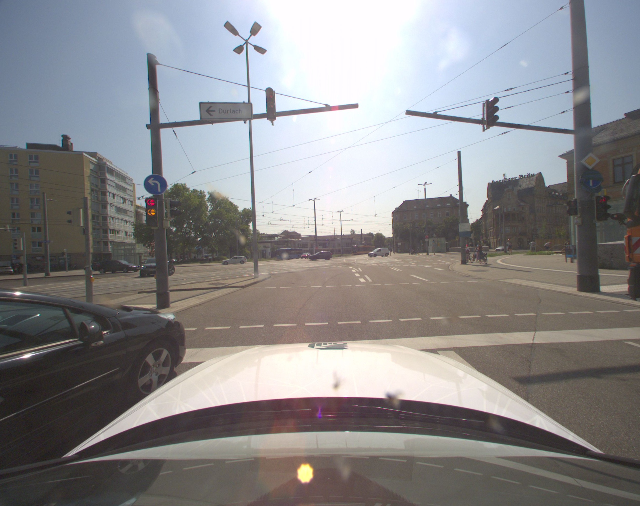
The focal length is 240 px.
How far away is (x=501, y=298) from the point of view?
24.5ft

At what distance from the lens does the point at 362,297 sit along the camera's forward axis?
8162mm

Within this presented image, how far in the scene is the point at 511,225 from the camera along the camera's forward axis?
253 feet

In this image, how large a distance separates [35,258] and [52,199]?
11539 mm

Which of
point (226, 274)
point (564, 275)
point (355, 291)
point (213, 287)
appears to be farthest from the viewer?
point (226, 274)

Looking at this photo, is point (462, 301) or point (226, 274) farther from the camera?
point (226, 274)

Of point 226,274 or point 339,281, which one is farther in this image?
point 226,274

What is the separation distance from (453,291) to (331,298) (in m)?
4.60

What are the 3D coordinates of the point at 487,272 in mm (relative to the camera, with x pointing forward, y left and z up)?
(14942, -10195, -1280)

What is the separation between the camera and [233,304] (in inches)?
293

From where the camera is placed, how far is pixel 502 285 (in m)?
10.0

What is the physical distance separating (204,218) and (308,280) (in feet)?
187

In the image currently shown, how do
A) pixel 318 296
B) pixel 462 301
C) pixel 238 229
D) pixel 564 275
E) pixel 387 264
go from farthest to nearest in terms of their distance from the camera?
pixel 238 229 → pixel 387 264 → pixel 564 275 → pixel 318 296 → pixel 462 301

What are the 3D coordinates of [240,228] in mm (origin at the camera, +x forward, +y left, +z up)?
(68339, 24094, 6392)

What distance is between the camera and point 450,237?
3081 inches

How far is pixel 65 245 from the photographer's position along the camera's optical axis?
46.4 metres

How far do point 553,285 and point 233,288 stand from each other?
13145 millimetres

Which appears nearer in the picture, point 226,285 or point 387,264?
point 226,285

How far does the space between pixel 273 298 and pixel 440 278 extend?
9.66 metres

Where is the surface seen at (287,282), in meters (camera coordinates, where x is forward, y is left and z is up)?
(12.94, 2.02, -1.62)

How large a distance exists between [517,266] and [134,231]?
2666 inches

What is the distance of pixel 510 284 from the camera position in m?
10.4

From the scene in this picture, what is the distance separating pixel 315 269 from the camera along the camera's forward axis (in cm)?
2048
